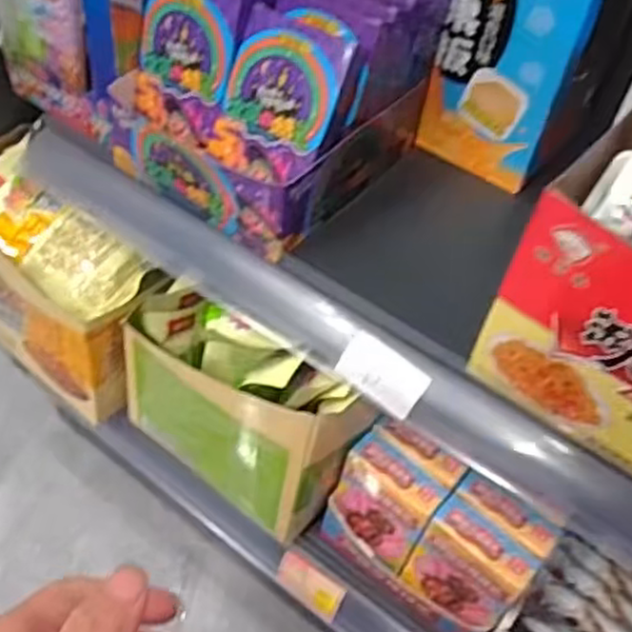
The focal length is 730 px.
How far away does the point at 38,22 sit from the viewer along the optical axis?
19.41 inches

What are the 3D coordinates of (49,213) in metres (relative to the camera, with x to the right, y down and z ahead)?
(-0.203, -0.078, 0.547)

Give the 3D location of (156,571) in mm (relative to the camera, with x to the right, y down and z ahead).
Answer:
(-156, 249, 707)

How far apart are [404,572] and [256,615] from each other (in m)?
0.22

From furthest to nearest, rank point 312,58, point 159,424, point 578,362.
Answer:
point 159,424 > point 312,58 > point 578,362

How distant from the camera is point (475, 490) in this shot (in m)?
0.48

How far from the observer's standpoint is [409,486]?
47.7cm

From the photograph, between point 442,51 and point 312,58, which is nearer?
point 312,58

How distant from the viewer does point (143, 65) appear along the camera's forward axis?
47.3 centimetres

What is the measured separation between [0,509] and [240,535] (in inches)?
11.16

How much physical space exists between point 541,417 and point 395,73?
0.23m

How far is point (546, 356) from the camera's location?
1.199 feet

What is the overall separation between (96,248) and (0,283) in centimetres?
8.5

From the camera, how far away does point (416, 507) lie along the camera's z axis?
1.559 ft

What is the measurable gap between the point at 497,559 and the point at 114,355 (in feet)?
1.01

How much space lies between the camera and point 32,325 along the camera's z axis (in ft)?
1.84

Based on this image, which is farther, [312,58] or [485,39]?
[485,39]

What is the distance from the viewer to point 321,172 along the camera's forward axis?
447mm

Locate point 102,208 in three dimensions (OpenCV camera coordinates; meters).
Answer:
(-0.155, -0.078, 0.523)

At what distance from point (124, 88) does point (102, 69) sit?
0.02 metres

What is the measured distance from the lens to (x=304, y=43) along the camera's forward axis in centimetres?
41.7

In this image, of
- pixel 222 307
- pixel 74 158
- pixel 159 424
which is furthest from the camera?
pixel 159 424
